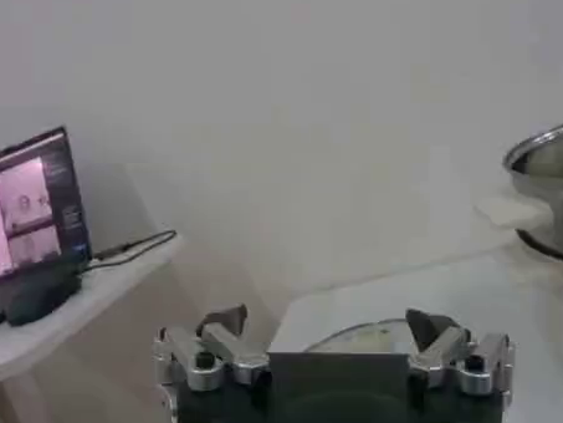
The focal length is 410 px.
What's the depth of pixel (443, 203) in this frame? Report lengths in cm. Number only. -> 71.1
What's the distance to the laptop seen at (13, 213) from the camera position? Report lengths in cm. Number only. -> 81.7
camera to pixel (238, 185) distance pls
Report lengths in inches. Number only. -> 32.2
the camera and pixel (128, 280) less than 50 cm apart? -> No.
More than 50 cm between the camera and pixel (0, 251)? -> Yes.
